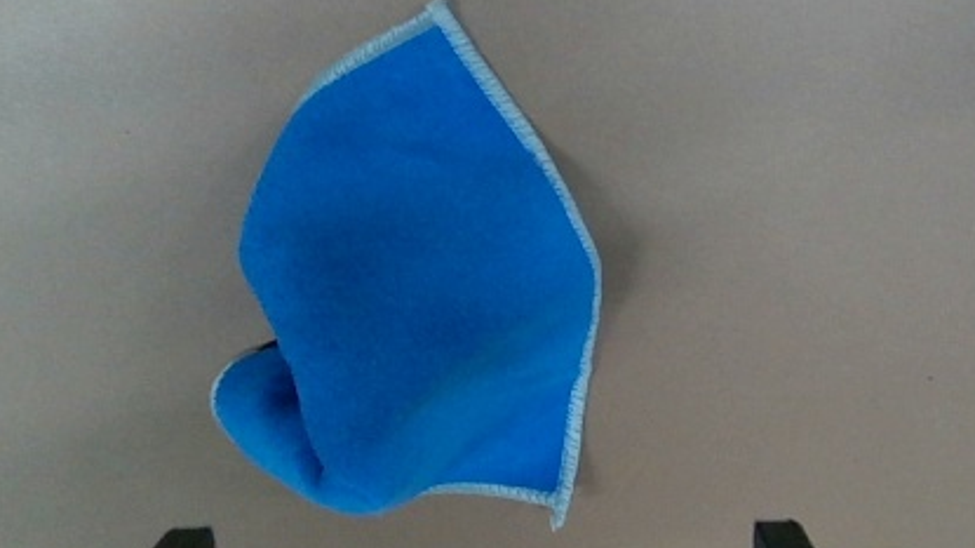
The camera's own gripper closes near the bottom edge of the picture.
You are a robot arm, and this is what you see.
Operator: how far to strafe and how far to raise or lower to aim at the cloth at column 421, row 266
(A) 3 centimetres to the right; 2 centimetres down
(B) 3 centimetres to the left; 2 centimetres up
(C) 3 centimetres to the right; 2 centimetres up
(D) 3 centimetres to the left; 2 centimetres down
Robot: B
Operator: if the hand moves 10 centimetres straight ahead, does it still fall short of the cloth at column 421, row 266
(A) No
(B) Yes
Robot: B
